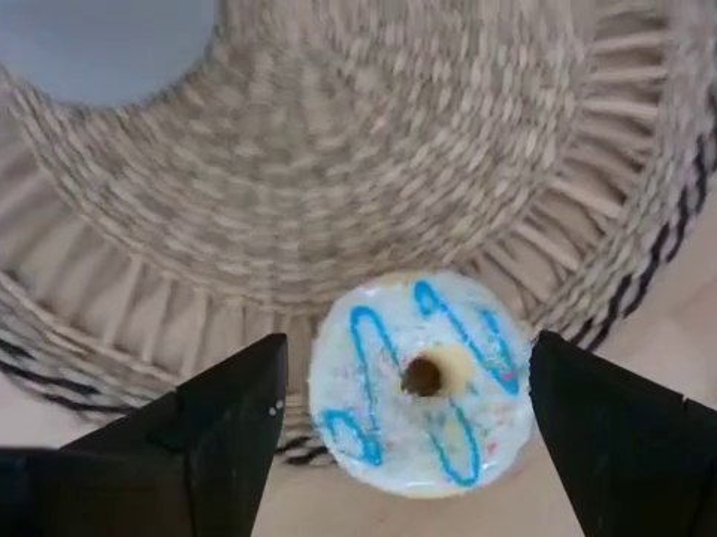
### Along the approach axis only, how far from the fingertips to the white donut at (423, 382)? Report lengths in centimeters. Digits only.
5.3

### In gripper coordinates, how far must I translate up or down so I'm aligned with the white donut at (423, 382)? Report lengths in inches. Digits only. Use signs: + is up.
-1.6

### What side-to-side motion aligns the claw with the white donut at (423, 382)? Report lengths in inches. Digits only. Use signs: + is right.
+0.6

